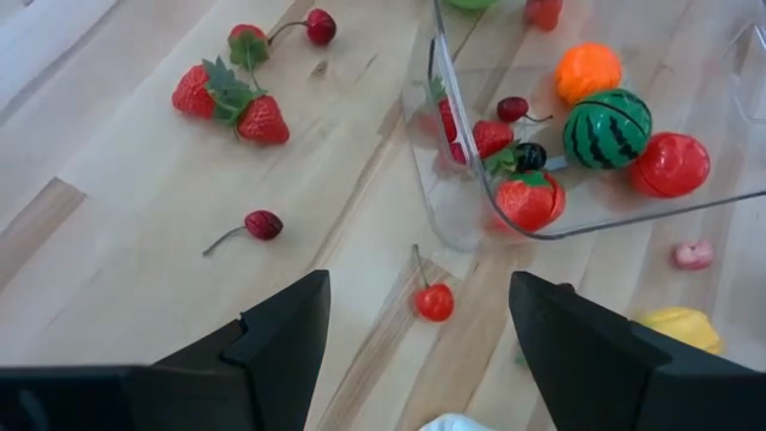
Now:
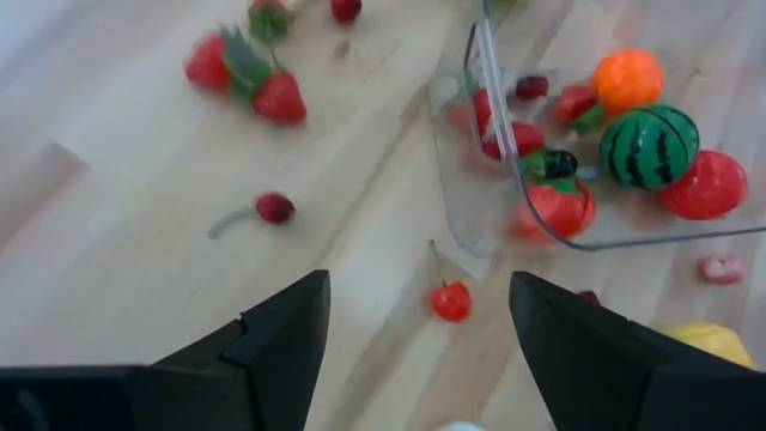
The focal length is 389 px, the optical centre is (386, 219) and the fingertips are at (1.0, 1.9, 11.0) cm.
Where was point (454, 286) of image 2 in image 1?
[437, 287]
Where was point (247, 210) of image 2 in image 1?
[237, 229]
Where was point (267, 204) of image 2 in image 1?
[256, 221]
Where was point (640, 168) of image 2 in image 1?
[604, 152]
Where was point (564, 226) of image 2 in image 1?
[534, 219]
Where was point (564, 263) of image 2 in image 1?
[544, 254]
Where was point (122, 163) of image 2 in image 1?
[119, 192]
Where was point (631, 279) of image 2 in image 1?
[609, 267]
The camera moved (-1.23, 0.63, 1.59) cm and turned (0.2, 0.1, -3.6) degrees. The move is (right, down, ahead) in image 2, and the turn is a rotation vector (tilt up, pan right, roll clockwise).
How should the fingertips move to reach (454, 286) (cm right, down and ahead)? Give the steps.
Match in image 1: (437, 287)
Lens distortion: small
Corrected for the turn = (437, 287) rotated by (-0.2, -0.1, 3.6) degrees = (432, 291)
Disparity in x = 432 − 454 = -22 px
Pixels from centre = 432 − 386 = 46 px
Depth = (focal length × move right − pixels from centre × move ahead) ÷ disparity = (389 × (-1.23) − 46 × 1.59) ÷ (-22) = (-478.47 − 73.14) ÷ (-22) = -551.61 ÷ (-22) = 25.1 cm
Right of the camera = (x − centre x) × depth ÷ focal length = (454 − 386) × 25.1 ÷ 389 = 4.4 cm
Down from the camera = (y − centre y) × depth ÷ focal length = (286 − 219) × 25.1 ÷ 389 = 4.3 cm
From the fingertips = (right, down, depth) − fingertips = (4.4, 4.3, 25.1) − (1.0, 1.9, 11.0) = (3.4, 2.4, 14.1) cm
Would the fingertips close on that exact spot? no
